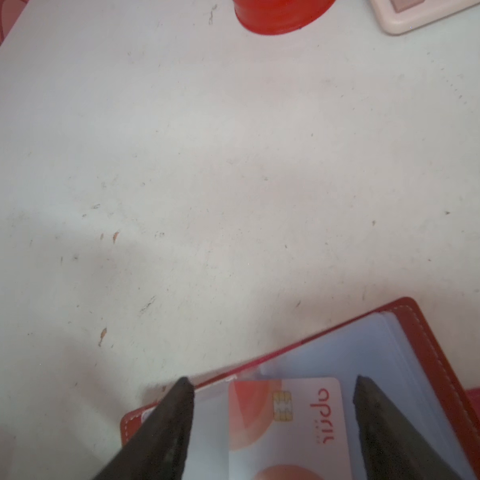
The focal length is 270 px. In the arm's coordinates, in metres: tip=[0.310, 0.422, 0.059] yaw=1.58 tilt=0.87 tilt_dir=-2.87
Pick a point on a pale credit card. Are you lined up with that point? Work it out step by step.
Pale credit card: pixel (287, 415)
Going straight down, the gripper lands at: (289, 380)
Error right in the image: about -0.002 m
Error up in the image: about -0.013 m
Image right, in the arm's axes = (cos(yaw), sin(yaw)) = (cos(1.58), sin(1.58)) = (-0.009, 1.000)
Image up, in the arm's axes = (-sin(yaw), cos(yaw)) = (-1.000, -0.009)
Move = error right * image right + error up * image up = -0.002 * (-0.009, 1.000) + (-0.013) * (-1.000, -0.009) = (0.013, -0.002) m
Target = tip + move = (0.310, 0.422) + (0.013, -0.002) = (0.323, 0.420) m
Distance to move = sqrt(0.013^2 + (-0.002)^2) = 0.013 m
Lined up (within 0.02 m)? 0.013 < 0.02, so yes
